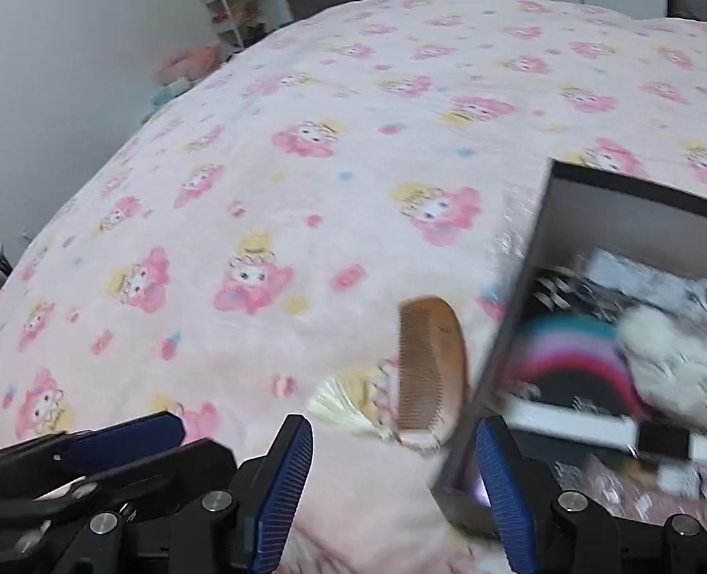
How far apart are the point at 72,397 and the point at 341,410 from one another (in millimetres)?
297

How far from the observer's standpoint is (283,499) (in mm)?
85

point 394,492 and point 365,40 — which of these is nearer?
point 394,492

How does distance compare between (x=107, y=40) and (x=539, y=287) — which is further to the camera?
(x=107, y=40)

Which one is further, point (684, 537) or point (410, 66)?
point (410, 66)

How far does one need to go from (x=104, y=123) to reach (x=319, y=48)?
163.9 cm

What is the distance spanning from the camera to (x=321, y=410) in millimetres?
290

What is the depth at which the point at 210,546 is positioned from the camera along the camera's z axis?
0.060 meters

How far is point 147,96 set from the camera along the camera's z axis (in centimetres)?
186.4

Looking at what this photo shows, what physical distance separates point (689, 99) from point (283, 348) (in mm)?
705

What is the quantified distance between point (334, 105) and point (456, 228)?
318 mm

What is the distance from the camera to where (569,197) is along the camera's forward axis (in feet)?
0.871

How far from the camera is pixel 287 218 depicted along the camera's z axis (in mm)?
431

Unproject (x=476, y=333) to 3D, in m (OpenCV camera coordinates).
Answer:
(0.094, 0.035, 0.297)

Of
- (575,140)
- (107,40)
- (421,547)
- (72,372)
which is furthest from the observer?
(107,40)

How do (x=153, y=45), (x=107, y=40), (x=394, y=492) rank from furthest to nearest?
(x=153, y=45) > (x=107, y=40) > (x=394, y=492)

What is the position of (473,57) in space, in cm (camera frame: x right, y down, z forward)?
(20.6, -42.5, 62.5)

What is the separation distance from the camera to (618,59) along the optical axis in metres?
0.532

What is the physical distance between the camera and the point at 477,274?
1.088 ft

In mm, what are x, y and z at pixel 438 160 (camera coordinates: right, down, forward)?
(96, -148, 443)

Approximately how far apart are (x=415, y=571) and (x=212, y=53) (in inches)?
91.23

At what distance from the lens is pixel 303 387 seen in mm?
306

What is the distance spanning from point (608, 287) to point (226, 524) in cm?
26.9
